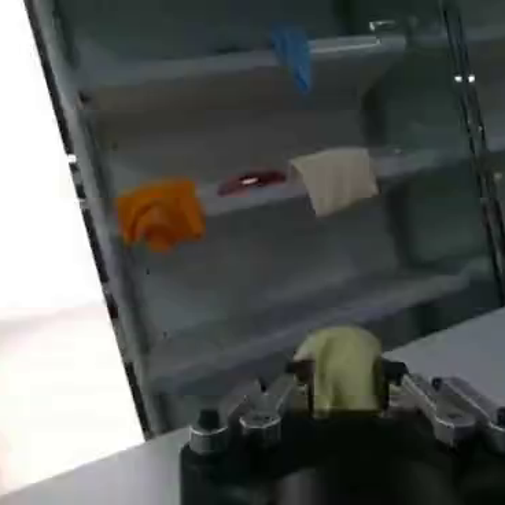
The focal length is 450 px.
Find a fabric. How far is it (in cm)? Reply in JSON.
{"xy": [335, 170], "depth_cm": 117.0}
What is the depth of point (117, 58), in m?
1.370
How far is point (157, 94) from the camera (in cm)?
115.5
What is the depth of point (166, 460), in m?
0.464
